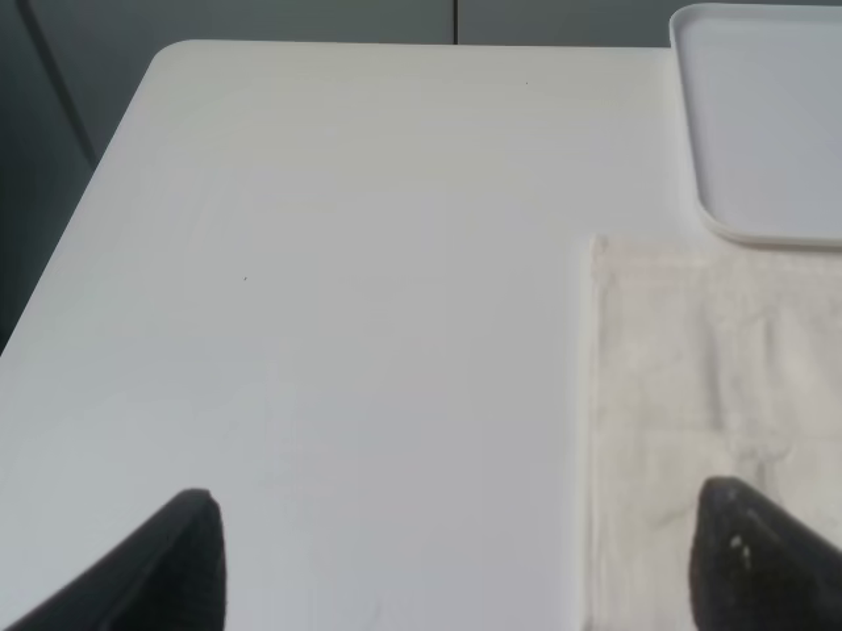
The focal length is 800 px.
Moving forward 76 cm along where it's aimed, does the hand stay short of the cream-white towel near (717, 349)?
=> no
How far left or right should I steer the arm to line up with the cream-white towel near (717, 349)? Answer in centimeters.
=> right by 16.5 cm
